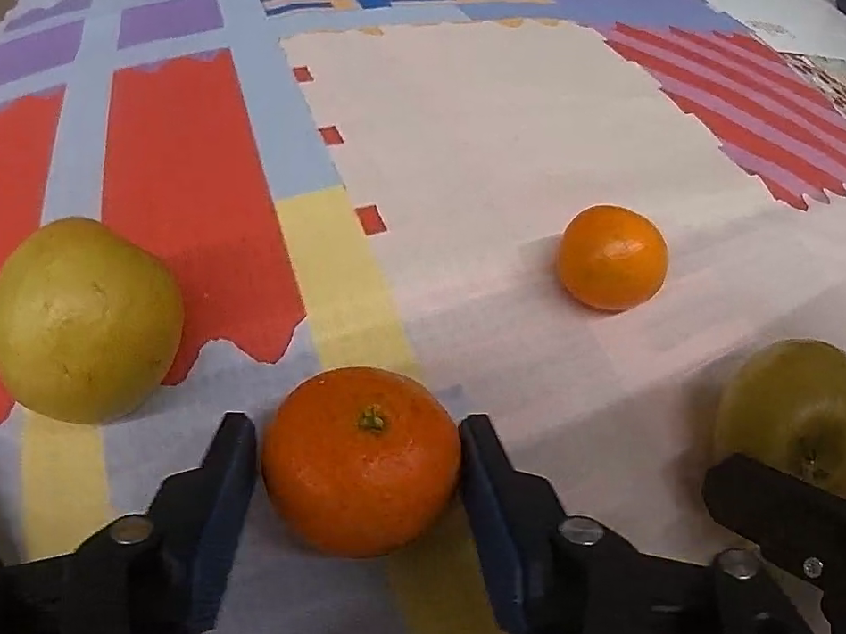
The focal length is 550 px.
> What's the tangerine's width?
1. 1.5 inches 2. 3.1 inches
1. 1.5 inches
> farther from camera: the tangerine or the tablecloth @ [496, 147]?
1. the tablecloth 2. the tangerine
1. the tablecloth
